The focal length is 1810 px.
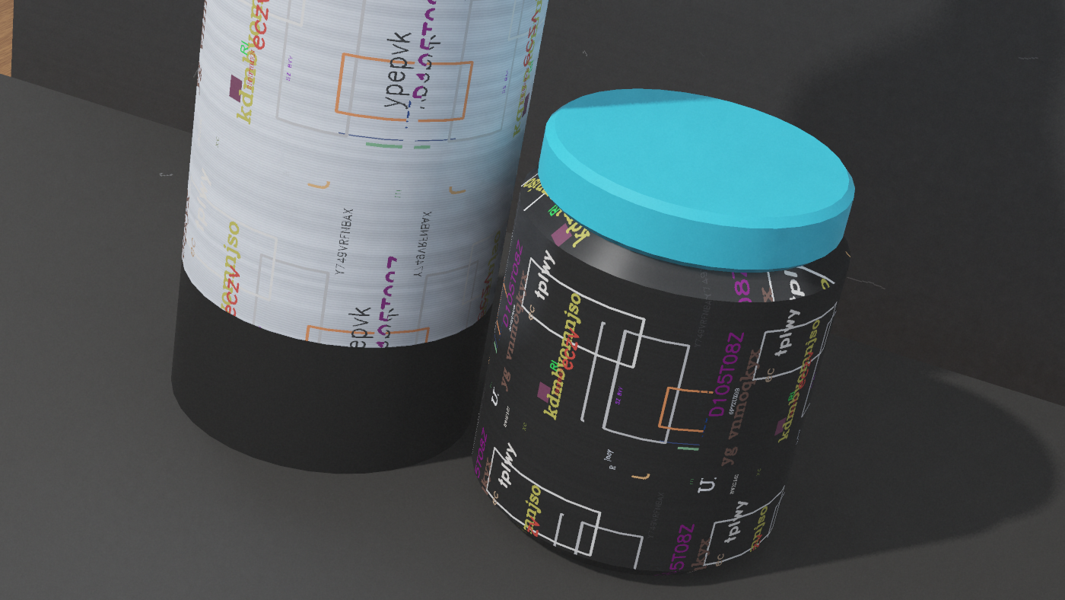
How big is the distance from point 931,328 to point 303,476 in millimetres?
277

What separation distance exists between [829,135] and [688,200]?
0.236 m

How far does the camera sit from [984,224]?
25.30 inches

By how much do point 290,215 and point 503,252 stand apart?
17.7cm

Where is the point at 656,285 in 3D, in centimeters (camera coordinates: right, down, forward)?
(2.9, -0.4, 42.8)

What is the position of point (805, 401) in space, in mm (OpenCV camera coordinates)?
(70, 26, 467)

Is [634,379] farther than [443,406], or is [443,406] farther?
[443,406]

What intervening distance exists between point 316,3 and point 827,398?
0.228 metres

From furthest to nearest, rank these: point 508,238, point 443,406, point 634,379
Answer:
point 508,238, point 443,406, point 634,379

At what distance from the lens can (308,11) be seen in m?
0.430

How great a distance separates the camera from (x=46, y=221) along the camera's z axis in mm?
587

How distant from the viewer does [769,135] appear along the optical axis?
1.550ft

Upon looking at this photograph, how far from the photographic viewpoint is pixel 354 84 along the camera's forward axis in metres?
0.436

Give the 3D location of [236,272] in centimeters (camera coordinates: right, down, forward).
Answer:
(-7.7, -0.7, 46.9)

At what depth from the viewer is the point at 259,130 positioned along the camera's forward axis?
17.68 inches

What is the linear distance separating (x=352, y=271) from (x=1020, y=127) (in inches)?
10.83

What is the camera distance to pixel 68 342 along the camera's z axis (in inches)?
20.68

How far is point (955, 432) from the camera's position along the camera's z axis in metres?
0.568

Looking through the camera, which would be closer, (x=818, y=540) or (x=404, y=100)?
(x=404, y=100)

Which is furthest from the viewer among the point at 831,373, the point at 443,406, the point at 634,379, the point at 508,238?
the point at 508,238

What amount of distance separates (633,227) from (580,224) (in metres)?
0.017

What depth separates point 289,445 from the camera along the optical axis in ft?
1.592
